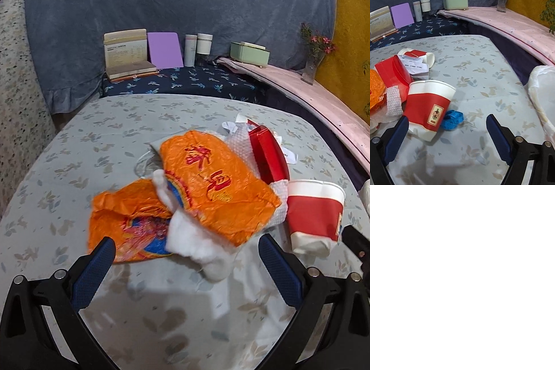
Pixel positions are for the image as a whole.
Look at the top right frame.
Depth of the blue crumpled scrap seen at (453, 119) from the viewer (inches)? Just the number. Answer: 6.6
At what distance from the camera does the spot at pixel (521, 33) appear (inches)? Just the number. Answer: 14.9
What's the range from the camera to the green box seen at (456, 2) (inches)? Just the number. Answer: 26.9
